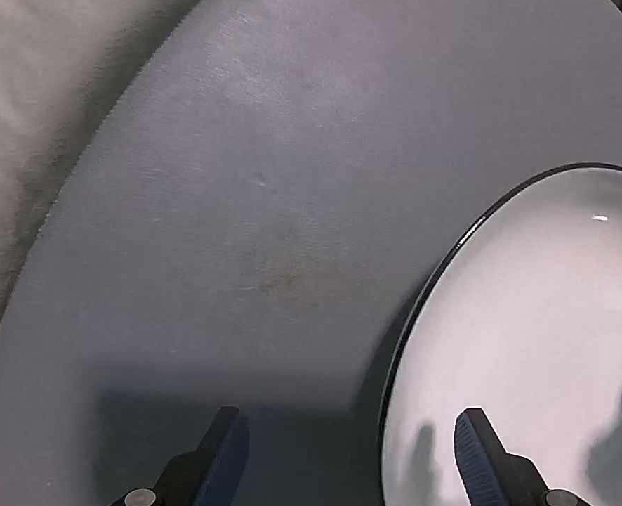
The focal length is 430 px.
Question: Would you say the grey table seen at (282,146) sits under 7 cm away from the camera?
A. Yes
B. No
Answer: B

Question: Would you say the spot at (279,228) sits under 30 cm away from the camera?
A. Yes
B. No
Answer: A

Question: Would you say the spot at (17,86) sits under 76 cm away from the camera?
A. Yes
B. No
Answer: A

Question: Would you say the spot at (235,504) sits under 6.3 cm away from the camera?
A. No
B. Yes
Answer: A

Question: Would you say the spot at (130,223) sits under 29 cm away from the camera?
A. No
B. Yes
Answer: B

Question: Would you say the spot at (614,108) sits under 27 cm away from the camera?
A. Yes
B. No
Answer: A

